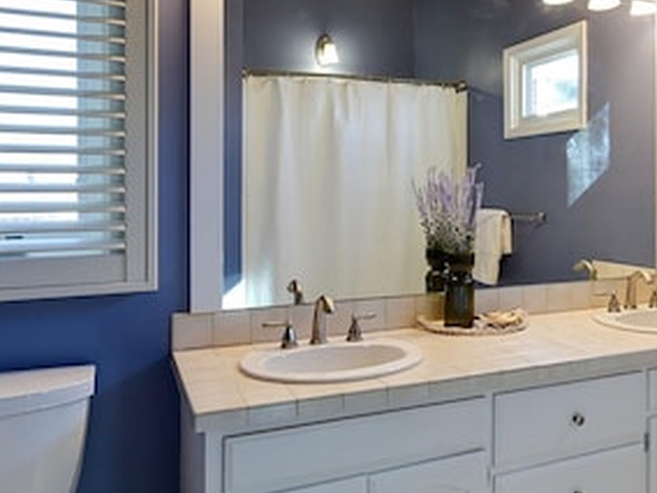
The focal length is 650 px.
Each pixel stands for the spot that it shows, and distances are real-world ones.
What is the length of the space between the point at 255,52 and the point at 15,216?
77 cm

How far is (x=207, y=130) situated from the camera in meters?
1.96

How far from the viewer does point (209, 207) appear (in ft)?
6.50

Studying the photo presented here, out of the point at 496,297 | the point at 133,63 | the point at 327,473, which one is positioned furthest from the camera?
the point at 496,297

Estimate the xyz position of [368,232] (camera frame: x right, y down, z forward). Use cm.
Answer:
(14, -5, 217)

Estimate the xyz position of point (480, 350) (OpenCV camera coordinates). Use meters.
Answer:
(0.44, 0.30, 1.85)

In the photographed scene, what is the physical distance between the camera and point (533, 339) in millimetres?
1964

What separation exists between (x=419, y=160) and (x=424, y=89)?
0.25 meters

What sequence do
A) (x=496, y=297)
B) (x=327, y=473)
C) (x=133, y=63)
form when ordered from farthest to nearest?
(x=496, y=297) > (x=133, y=63) > (x=327, y=473)

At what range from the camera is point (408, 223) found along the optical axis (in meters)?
2.18

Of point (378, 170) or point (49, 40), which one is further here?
point (378, 170)

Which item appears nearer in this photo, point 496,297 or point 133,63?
point 133,63

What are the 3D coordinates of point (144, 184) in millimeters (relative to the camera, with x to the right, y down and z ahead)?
(-478, -178, 1882)

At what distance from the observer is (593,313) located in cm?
231

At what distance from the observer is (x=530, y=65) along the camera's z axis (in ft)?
7.45

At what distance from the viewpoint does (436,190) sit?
7.14ft

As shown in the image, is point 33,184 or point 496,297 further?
point 496,297

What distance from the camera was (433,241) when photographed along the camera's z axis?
217 centimetres

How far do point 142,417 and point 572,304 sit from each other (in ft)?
4.87

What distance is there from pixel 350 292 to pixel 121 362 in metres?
0.67

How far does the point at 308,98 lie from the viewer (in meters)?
2.08

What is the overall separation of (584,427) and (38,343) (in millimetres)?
1477

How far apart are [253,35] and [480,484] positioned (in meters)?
1.42
